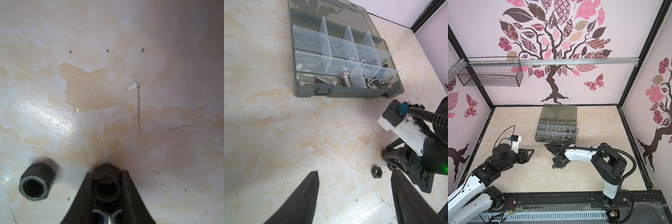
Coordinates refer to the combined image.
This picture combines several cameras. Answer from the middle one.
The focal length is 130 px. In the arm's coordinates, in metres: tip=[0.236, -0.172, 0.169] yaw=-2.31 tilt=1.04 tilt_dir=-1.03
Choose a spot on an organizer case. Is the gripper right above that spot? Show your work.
Organizer case: pixel (347, 92)
Where the gripper would land: (312, 181)
Gap right in the picture ≈ 0.047 m
Gap up in the picture ≈ 0.168 m
Picture right, in the arm's axes = (cos(yaw), sin(yaw)) = (cos(-2.31), sin(-2.31)) = (-0.674, -0.739)
Picture up, in the arm's axes = (-sin(yaw), cos(yaw)) = (0.739, -0.674)
Move = gap right × picture right + gap up × picture up = 0.047 × (-0.674, -0.739) + 0.168 × (0.739, -0.674) = (0.092, -0.148) m
New position = tip + move = (0.236, -0.172) + (0.092, -0.148) = (0.328, -0.320) m
Length of the move = √(0.092² + (-0.148)²) = 0.174 m
Lined up (within 0.02 m)? 0.174 ≥ 0.02, so no
